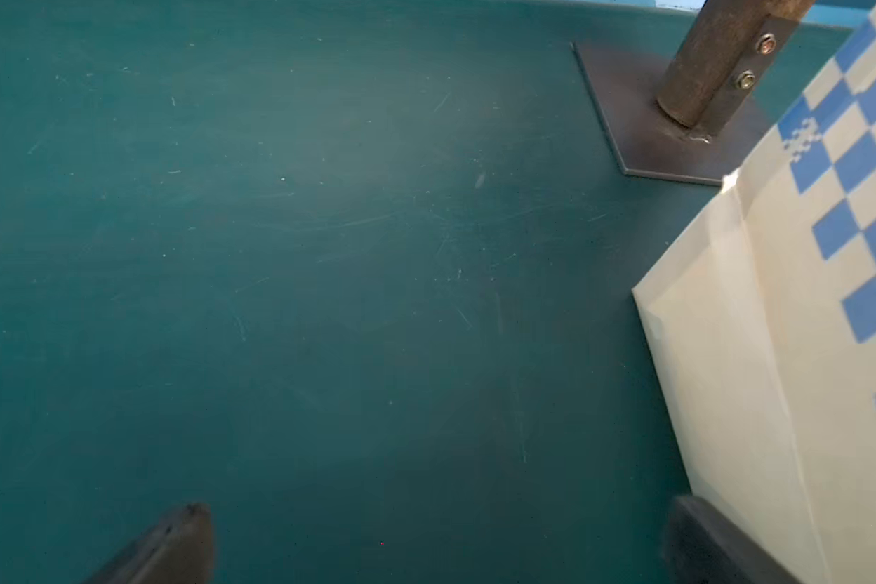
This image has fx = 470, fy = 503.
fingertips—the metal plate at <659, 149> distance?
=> Close to 10.3 in.
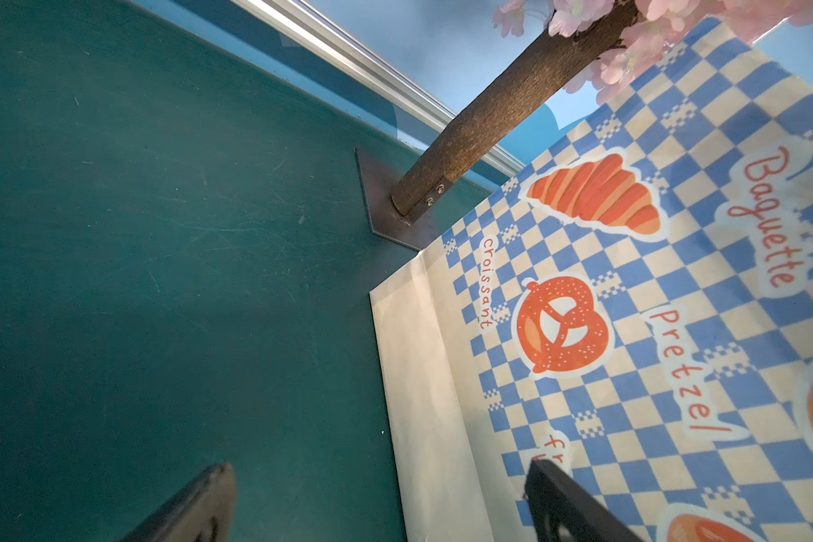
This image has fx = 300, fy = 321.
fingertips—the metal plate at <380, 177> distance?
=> Close to 14.8 in.
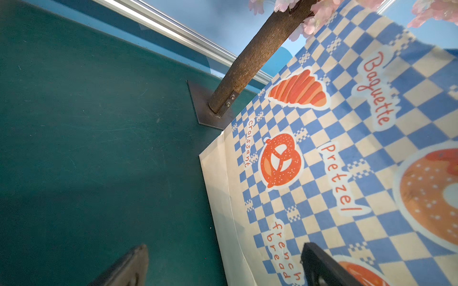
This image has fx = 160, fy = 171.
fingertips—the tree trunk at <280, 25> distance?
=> Close to 13.3 in.
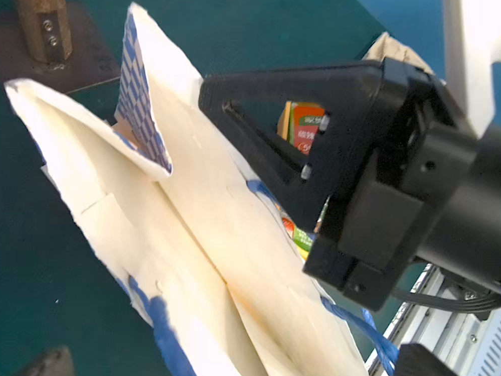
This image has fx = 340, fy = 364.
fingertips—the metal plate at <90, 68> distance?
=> Close to 16.7 in.
